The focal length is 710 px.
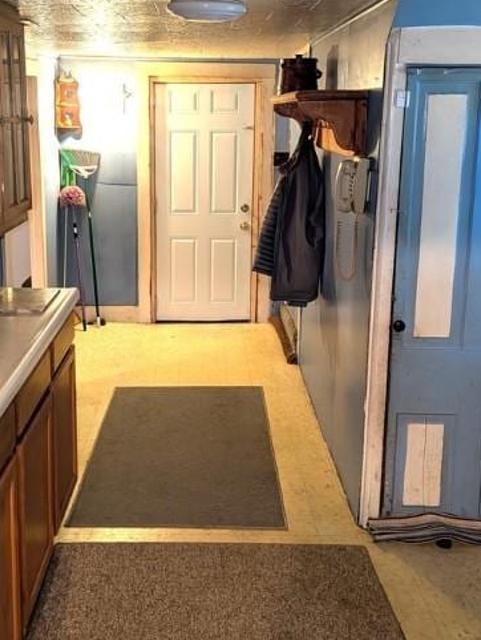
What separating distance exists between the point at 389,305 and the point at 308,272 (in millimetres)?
1031

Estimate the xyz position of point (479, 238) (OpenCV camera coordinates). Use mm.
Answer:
(883, -305, 2698)

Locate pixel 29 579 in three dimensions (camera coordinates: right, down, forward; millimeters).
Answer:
(-660, 806, 2260)

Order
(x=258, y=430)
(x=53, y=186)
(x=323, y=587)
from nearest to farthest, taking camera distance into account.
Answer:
(x=323, y=587), (x=258, y=430), (x=53, y=186)

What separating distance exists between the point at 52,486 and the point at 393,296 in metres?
1.45

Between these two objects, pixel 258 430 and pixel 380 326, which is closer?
pixel 380 326

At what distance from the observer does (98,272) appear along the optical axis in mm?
5505

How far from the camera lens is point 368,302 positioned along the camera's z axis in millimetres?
2848

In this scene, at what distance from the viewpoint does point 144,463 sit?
137 inches

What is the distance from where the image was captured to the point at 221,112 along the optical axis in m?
5.26

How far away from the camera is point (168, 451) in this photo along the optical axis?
3612 mm

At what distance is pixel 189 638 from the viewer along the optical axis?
7.82 feet

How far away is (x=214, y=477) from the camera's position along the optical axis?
133 inches

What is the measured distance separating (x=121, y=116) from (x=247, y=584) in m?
3.67

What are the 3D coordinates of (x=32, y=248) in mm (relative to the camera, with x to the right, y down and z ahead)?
(-1391, -479, 4658)

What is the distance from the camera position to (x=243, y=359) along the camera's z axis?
16.1 ft

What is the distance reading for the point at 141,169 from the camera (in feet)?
17.3

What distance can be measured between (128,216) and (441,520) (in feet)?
11.0

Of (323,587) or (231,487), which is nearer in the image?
(323,587)

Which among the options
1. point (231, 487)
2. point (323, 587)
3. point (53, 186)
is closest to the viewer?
point (323, 587)

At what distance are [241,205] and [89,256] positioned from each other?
4.07 ft

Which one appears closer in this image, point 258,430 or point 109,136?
point 258,430

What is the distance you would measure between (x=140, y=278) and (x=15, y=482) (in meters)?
3.54
